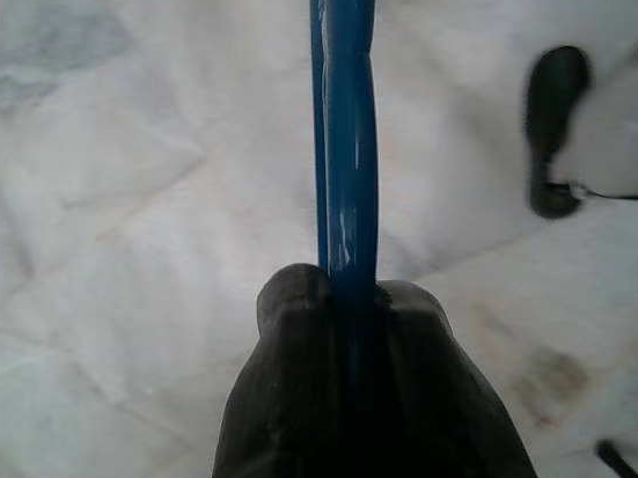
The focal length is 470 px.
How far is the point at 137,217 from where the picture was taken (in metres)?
0.694

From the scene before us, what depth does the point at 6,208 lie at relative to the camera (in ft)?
2.463

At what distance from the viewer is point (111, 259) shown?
72.7 centimetres

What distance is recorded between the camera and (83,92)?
2.160 feet

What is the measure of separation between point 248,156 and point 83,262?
1.101 feet

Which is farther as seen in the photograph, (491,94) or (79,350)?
(79,350)

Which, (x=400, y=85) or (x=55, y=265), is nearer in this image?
(x=400, y=85)

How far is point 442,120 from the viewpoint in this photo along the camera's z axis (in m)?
0.587

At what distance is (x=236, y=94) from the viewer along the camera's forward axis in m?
0.616

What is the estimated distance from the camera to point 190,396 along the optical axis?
751 millimetres

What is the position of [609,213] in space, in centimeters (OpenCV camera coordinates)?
(35.4, -3.1, 58.4)

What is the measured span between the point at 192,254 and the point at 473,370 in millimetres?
651

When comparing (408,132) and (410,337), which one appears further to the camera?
(408,132)

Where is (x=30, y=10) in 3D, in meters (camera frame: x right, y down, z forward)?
(-0.404, -0.320, 0.645)

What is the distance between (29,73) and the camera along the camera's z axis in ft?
2.199

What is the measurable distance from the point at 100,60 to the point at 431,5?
0.443 metres

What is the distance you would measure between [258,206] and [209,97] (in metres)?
0.159
